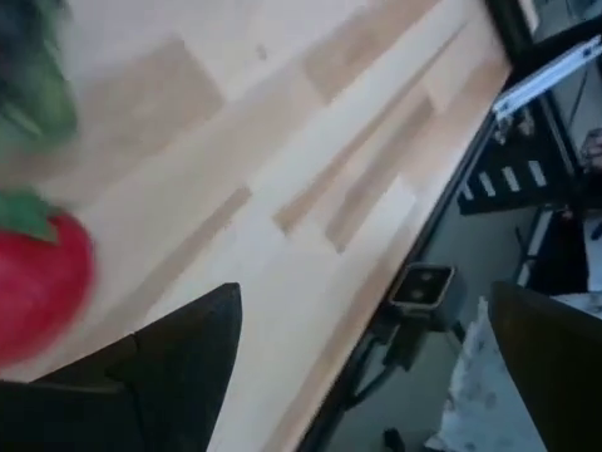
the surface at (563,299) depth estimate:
184.3 cm
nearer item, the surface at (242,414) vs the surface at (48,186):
the surface at (48,186)
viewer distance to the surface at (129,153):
21.9 cm
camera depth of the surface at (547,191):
65.0 cm
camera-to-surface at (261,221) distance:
26.5 cm
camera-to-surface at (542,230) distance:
275.3 cm
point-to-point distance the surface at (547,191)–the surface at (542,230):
247.2 cm
